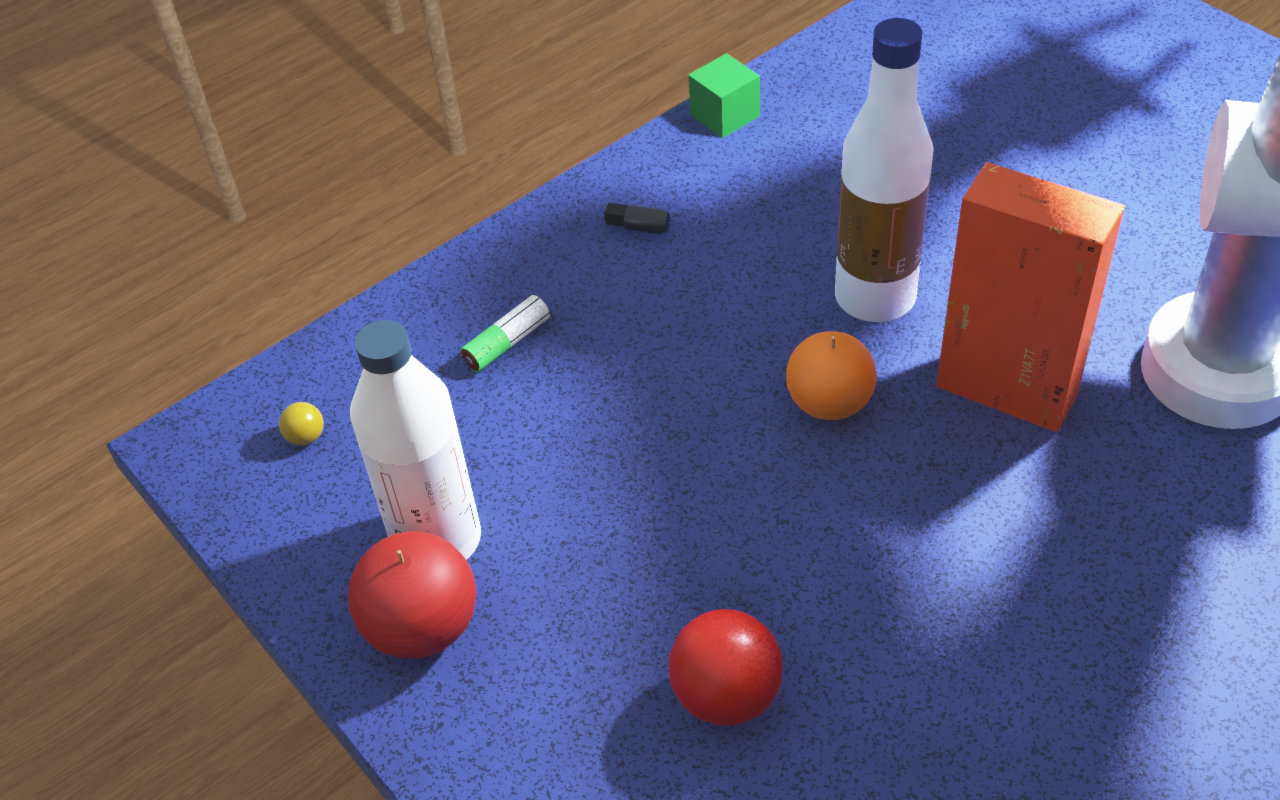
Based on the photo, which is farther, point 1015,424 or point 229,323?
point 229,323

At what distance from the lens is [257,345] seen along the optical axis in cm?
226.2

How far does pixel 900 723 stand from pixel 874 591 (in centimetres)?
9.2

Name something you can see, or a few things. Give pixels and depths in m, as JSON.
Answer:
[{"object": "bottle", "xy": [885, 183], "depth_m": 0.991}, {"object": "ball", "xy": [301, 423], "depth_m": 1.025}]

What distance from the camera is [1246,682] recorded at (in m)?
0.886

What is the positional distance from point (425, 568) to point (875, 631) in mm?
277

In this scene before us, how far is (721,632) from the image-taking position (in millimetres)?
852

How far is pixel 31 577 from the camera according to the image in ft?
6.585

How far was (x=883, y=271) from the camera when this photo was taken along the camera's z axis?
3.451 ft

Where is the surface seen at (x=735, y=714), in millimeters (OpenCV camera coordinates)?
(54, 178, 850)

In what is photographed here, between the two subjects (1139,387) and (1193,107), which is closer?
(1139,387)

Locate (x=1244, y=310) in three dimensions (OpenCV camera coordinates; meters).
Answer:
(0.383, -0.057, 0.951)

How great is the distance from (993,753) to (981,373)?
10.54 inches

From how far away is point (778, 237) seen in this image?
3.788ft

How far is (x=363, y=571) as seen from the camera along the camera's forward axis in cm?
89.6

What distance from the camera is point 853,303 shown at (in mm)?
1086

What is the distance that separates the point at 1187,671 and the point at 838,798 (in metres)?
0.226

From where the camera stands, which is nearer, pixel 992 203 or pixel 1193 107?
pixel 992 203
